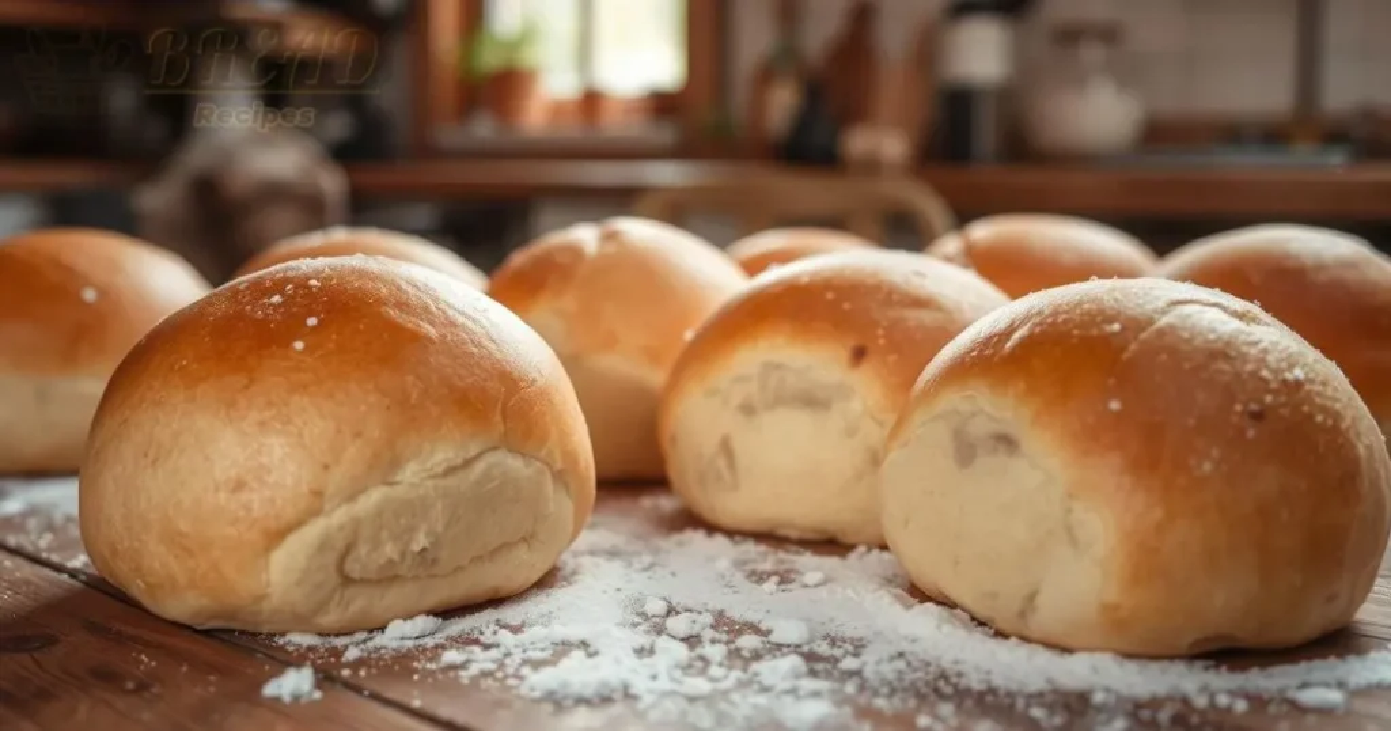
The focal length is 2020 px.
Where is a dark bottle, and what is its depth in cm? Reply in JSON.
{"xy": [813, 131], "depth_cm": 299.2}
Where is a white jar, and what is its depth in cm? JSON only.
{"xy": [1084, 105], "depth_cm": 292.1}
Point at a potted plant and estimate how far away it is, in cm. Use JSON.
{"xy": [510, 75], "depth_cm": 338.6}
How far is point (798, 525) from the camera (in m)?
1.562
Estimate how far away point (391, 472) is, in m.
1.456
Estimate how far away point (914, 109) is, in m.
3.155
